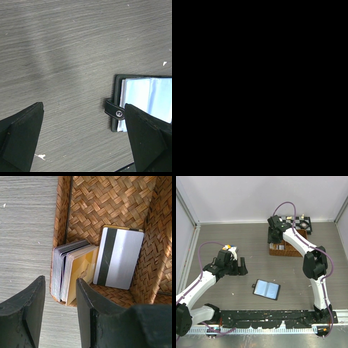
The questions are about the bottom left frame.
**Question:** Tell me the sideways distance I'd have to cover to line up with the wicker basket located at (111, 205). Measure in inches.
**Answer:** Right 2.7in.

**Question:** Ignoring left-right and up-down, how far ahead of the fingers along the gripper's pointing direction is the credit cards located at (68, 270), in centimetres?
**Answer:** 1.2cm.

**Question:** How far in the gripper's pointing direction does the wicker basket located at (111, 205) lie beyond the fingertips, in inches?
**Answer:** 4.3in.

